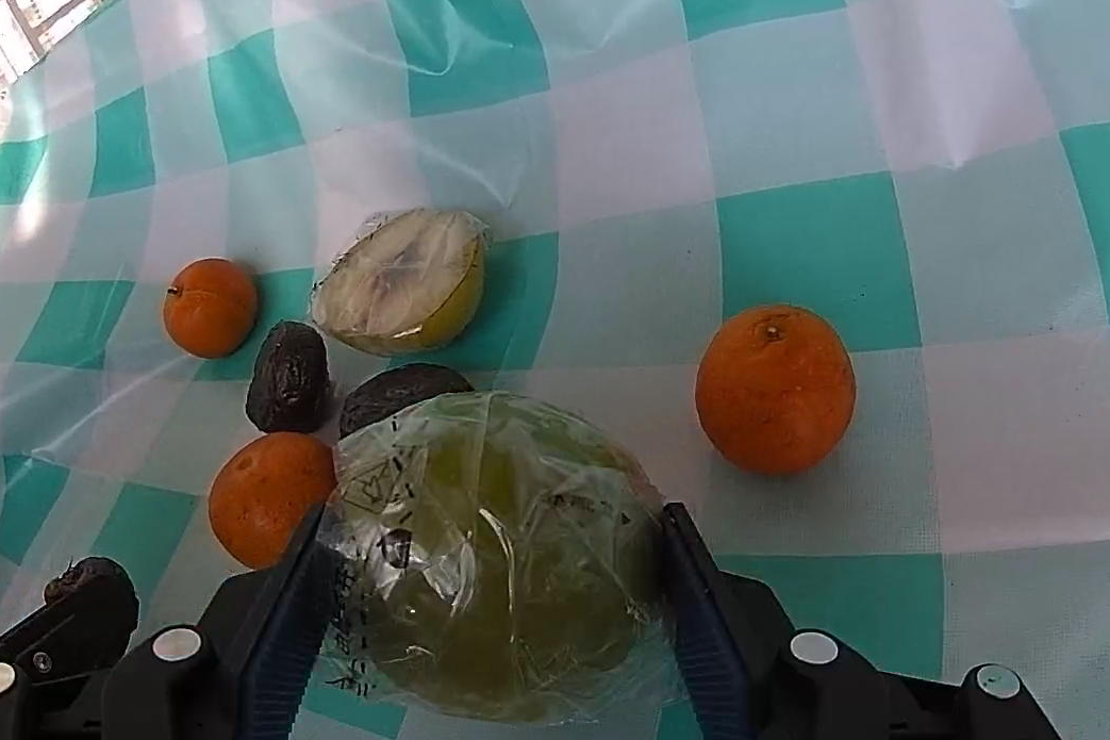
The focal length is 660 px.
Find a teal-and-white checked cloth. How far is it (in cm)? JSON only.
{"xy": [956, 40], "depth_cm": 14.5}
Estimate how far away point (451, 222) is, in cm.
22.1
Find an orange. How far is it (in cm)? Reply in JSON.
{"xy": [772, 392], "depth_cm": 12.7}
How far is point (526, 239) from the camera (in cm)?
23.3
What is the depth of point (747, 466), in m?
0.138
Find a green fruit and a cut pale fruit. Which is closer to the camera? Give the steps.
Green fruit: at (494, 531), depth ≈ 9.1 cm
Cut pale fruit: at (412, 281), depth ≈ 20.8 cm
Comparison: 9.1 < 20.8
Answer: green fruit
